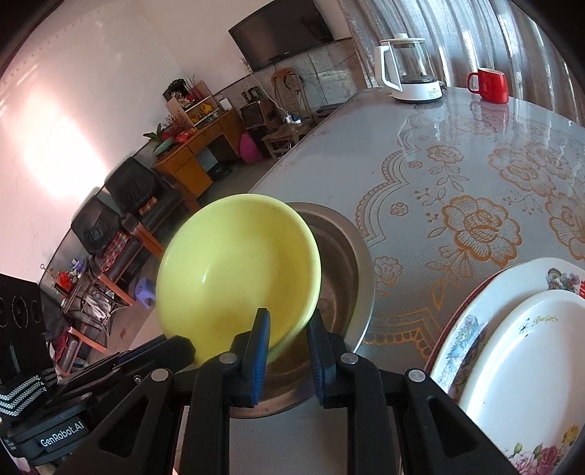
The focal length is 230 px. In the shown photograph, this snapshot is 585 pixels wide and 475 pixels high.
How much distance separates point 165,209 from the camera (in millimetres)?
2103

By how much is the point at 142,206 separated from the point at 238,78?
1804 millimetres

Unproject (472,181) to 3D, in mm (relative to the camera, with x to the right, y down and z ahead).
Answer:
(217, -86, 185)

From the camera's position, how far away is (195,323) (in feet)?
0.480

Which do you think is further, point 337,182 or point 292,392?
point 337,182

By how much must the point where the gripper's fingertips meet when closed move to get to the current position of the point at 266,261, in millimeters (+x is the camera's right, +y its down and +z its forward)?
(-16, -32, 29)

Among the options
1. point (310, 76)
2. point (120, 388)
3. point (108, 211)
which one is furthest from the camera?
point (108, 211)

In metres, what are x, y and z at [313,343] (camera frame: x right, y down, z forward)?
(0.011, 0.037, 0.089)

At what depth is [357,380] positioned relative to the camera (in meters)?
0.065

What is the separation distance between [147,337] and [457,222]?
39.1 cm

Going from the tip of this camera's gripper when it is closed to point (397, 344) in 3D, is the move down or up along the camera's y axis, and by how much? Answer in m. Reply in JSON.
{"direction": "down", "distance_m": 0.026}

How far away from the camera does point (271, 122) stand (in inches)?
81.48

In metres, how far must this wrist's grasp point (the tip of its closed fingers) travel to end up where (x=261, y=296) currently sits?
0.032

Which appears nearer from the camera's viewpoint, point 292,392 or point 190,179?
point 292,392

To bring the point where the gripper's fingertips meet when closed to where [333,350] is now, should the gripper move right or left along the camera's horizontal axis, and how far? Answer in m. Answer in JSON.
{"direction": "right", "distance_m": 0.018}

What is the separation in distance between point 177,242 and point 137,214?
2513mm

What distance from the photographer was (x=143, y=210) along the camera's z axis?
2.051 meters

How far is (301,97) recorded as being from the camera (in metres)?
1.741

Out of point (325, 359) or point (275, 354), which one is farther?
point (275, 354)

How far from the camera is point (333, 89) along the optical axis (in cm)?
158.0

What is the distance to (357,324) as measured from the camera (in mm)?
106

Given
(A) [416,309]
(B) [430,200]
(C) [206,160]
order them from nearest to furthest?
(A) [416,309] < (B) [430,200] < (C) [206,160]

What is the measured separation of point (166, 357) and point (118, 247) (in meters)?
2.364

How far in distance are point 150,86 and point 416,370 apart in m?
3.332

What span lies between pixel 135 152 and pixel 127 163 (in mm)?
227

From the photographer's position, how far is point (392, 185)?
0.235m

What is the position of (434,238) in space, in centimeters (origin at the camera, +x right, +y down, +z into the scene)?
(13.3, -1.5, 17.1)
